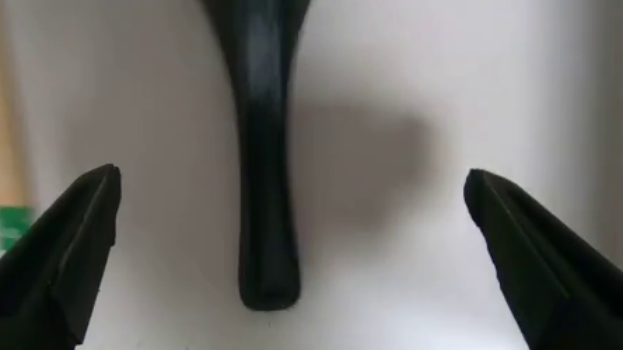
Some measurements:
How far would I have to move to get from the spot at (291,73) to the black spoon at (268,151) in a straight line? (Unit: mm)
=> 30 millimeters
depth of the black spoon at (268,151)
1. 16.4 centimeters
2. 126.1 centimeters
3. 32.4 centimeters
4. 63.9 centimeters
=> 1
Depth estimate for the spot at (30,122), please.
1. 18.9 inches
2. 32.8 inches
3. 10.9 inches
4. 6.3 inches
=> 4
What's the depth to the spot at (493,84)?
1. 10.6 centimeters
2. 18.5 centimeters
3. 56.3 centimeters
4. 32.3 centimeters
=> 2
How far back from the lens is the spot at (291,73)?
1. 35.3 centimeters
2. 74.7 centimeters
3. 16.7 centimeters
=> 3
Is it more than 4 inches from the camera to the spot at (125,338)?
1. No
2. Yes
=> 2
